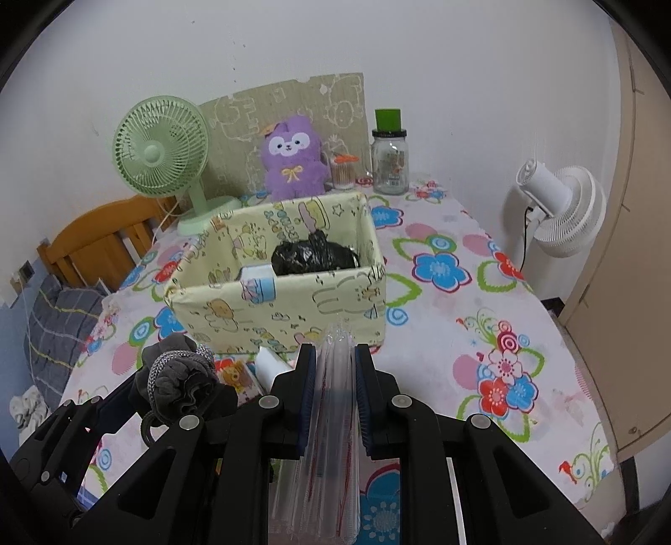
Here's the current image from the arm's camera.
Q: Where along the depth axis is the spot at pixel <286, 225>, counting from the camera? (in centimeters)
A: Approx. 31.6 cm
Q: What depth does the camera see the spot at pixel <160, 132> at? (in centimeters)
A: Approx. 32.3 cm
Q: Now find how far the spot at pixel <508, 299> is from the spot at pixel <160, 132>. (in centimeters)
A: Approx. 60.4 cm
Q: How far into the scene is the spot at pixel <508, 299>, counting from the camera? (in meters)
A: Approx. 0.268 m
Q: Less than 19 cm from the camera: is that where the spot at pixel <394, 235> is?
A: Nope
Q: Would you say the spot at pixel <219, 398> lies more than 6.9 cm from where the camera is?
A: Yep
